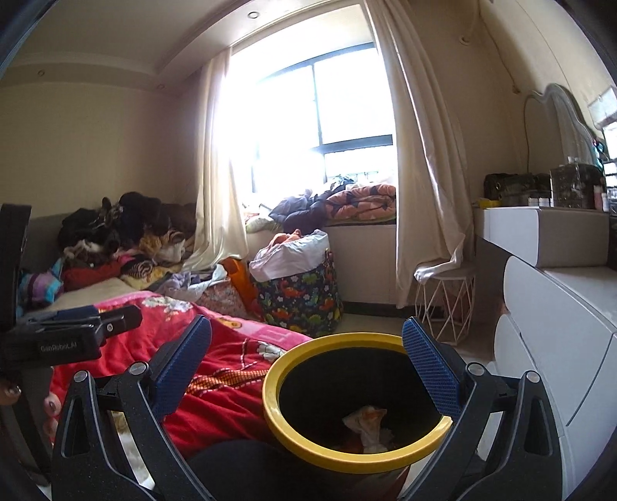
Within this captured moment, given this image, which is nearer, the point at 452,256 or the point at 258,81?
the point at 452,256

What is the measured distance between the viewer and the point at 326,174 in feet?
7.719

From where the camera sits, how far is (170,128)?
241.2 cm

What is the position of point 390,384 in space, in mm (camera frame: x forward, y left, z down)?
(360, -150, 237)

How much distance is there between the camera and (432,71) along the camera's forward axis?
3.093 ft

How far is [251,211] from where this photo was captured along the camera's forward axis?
2135 millimetres

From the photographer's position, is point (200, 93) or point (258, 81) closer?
point (200, 93)

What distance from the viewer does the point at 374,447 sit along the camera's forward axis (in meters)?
0.292

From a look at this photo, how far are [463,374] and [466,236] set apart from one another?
4.188 feet

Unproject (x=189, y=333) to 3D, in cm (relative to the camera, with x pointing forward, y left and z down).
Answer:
(9.6, 5.5, 3.7)

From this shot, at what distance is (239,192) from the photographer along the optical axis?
1929 mm

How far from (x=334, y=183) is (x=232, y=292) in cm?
113.7

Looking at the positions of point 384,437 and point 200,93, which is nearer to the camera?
point 384,437

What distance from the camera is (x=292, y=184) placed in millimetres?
2551

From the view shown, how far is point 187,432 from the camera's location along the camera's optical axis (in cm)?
20.5

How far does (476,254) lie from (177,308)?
1.459 meters

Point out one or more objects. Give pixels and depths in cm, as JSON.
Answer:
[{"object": "bin", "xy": [309, 446], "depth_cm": 17.4}]

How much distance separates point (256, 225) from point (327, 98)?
5.235ft
